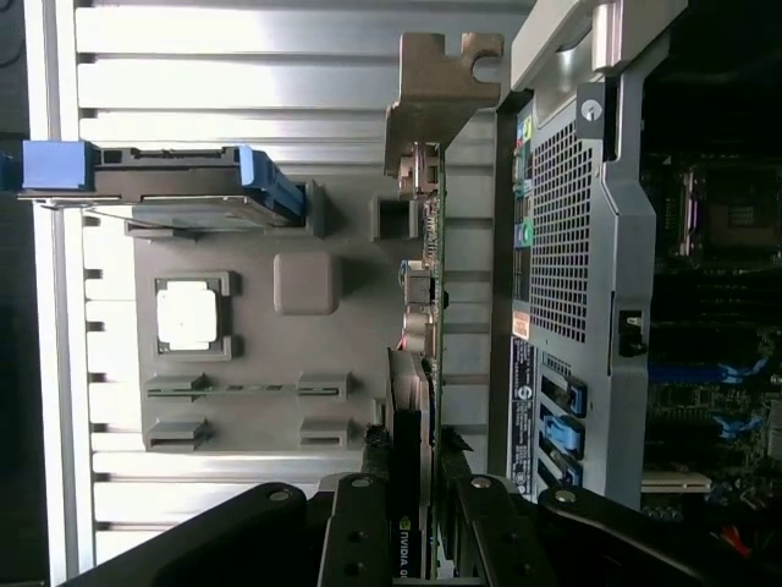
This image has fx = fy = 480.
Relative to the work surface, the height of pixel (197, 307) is 20 mm.
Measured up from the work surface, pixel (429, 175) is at 214 mm.
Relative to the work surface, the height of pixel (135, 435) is 0 mm.
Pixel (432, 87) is 248 mm above the work surface.
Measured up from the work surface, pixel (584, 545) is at 267 mm.
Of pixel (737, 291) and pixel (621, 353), pixel (621, 353) is higher.
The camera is 358 mm above the work surface.
